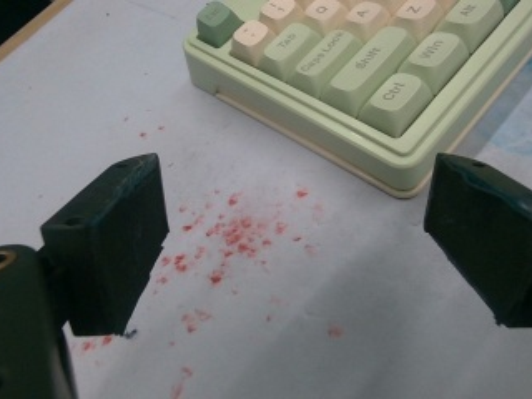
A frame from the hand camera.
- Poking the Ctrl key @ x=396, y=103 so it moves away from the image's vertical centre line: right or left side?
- Left.
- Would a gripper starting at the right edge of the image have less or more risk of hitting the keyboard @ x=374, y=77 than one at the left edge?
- More.
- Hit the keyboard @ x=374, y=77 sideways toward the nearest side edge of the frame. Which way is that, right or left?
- Right.
